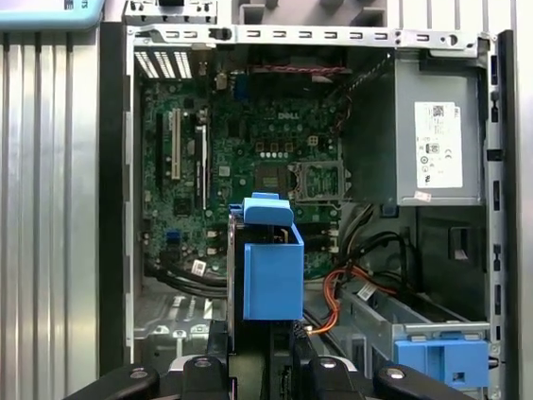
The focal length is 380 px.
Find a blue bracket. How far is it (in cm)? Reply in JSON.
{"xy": [272, 291], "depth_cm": 12.7}
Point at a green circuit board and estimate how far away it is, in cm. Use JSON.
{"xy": [281, 156], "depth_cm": 46.4}
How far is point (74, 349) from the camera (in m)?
0.47
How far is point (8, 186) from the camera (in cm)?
47.2
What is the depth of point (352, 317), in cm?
42.7
